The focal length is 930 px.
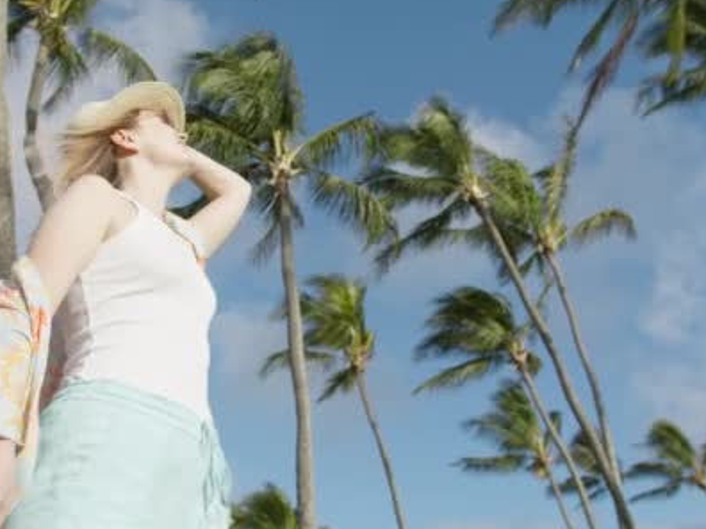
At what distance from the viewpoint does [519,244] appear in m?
25.9

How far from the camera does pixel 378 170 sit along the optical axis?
25.1 meters

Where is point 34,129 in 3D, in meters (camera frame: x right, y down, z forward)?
(-3.71, -1.58, 10.66)

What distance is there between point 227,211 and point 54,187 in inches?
18.5

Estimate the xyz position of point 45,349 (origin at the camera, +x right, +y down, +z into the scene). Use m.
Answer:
(-0.52, 0.15, 1.56)

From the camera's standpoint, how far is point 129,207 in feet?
6.34

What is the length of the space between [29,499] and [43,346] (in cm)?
25

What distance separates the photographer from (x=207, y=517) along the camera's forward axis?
5.81ft

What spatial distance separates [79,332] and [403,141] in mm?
22923

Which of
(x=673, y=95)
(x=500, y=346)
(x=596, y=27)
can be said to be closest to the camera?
(x=596, y=27)

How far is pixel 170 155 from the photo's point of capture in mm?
2262

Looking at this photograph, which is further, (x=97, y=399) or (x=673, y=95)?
(x=673, y=95)

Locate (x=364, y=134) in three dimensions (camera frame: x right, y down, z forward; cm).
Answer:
(23, -266, 1902)

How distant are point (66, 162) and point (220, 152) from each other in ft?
53.2

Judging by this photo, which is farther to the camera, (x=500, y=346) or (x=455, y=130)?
(x=500, y=346)

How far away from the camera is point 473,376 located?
32.4 metres

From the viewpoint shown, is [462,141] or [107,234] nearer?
[107,234]

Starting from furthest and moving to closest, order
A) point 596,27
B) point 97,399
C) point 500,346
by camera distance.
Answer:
point 500,346 → point 596,27 → point 97,399

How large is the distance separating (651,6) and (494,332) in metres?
17.3

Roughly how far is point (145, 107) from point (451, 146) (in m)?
22.2

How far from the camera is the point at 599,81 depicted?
1314cm

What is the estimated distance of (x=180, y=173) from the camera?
2.30 metres

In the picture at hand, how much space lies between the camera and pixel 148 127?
7.43 ft
